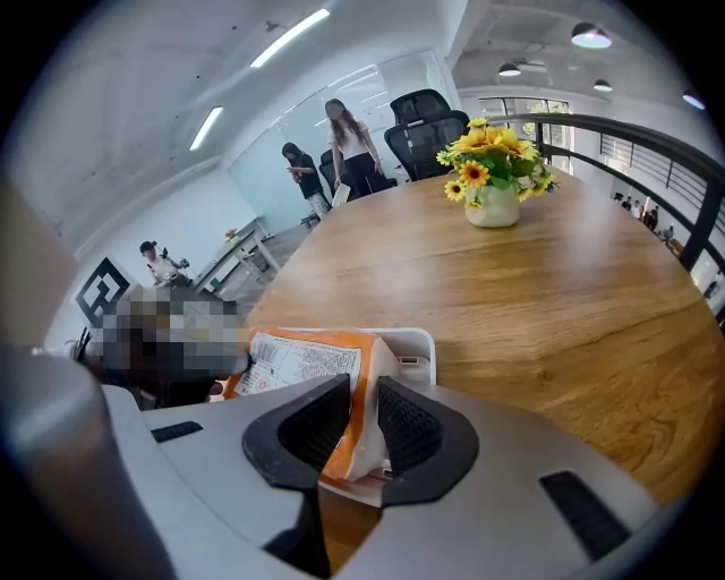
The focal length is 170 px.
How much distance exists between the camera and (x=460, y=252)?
250mm

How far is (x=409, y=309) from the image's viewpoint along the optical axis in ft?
0.711

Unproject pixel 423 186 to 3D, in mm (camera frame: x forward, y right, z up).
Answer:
(533, 212, 375)

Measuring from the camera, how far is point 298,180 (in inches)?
84.27

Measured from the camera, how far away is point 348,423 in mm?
94

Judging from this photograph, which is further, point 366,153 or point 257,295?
point 257,295

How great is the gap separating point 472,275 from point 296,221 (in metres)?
4.528

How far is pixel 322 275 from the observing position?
1.182ft

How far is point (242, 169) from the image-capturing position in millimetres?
3136

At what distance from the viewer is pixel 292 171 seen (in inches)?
79.04

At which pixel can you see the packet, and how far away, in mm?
[306, 360], 124 mm

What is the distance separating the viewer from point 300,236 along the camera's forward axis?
328.4cm

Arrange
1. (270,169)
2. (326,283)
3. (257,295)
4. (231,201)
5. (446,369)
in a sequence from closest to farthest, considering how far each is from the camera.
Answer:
(446,369) < (326,283) < (257,295) < (270,169) < (231,201)

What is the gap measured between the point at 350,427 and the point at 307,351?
6.4cm

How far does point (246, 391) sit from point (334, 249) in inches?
14.07

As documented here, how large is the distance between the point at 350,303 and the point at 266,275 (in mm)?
2815

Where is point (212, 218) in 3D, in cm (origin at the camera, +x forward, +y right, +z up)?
(317.7, -369.4, 180.9)

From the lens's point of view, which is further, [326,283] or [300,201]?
[300,201]
